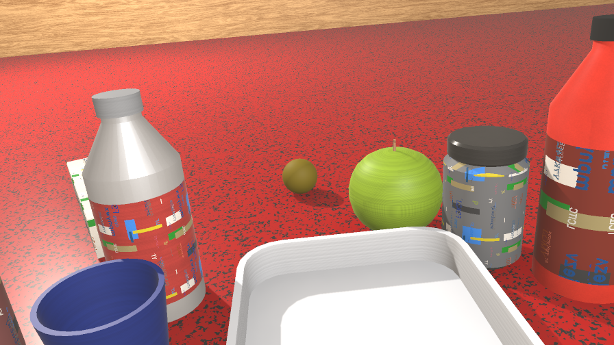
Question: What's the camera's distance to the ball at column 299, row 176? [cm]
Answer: 50.7 centimetres

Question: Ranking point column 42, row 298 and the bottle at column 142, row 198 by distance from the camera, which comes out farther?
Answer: the bottle at column 142, row 198

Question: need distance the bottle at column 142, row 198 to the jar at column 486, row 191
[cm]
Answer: 23.8 centimetres

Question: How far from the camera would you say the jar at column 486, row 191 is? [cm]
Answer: 33.4 centimetres

